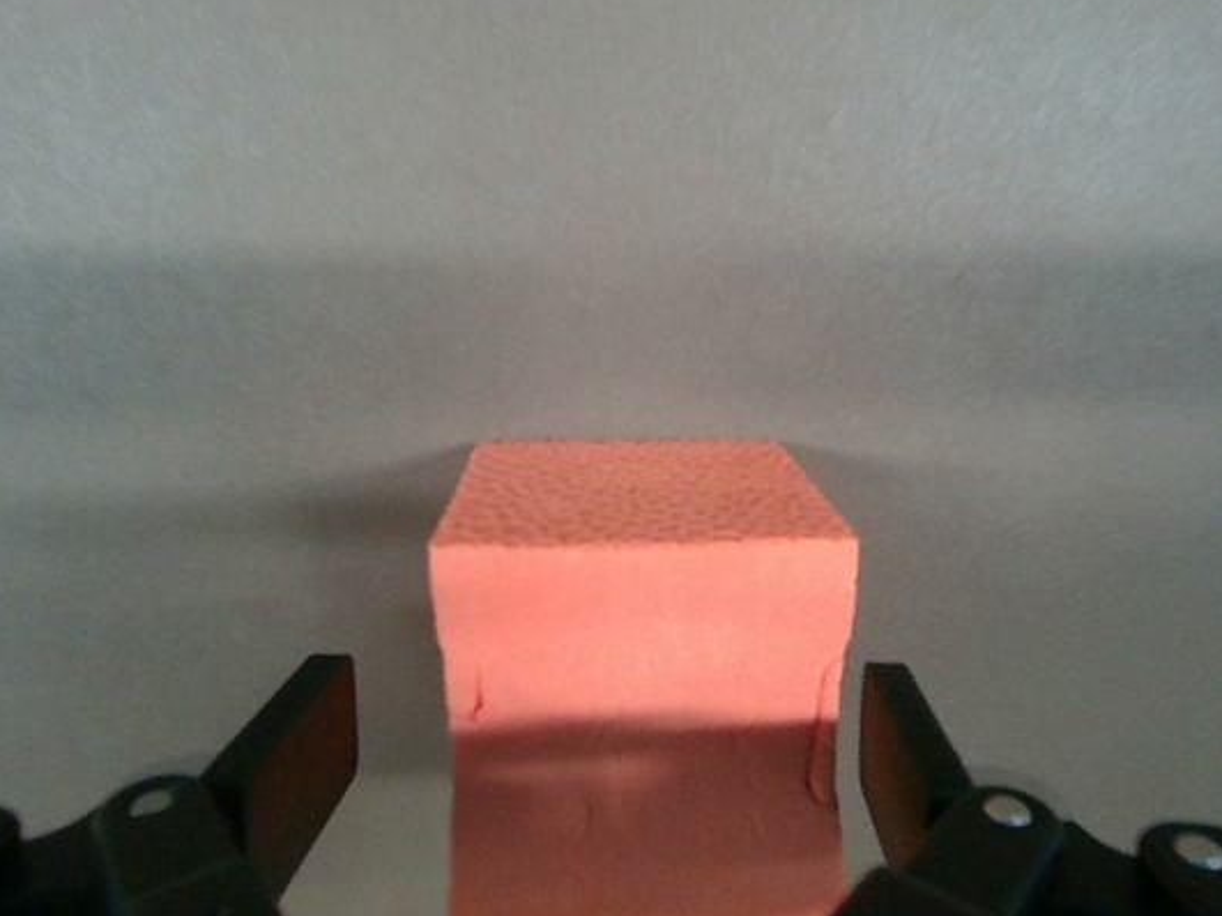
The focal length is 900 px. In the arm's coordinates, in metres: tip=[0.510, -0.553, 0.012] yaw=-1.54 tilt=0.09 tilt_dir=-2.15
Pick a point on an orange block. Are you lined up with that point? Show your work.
Orange block: at (643, 597)
Going straight down, the gripper lands at: (609, 715)
Error right in the image ~ 0.005 m
Error up in the image ~ 0.040 m
Image right, in the arm's axes = (cos(yaw), sin(yaw)) = (cos(-1.54), sin(-1.54)) = (0.031, -1.000)
Image up, in the arm's axes = (-sin(yaw), cos(yaw)) = (1.000, 0.031)
Move = error right * image right + error up * image up = 0.005 * (0.031, -1.000) + 0.040 * (1.000, 0.031) = (0.040, -0.004) m
Target = tip + move = (0.510, -0.553) + (0.040, -0.004) = (0.550, -0.557) m
Distance to move = sqrt(0.040**2 + (-0.004)**2) = 0.040 m
Lined up (within 0.02 m)? 0.040 >= 0.02, so no
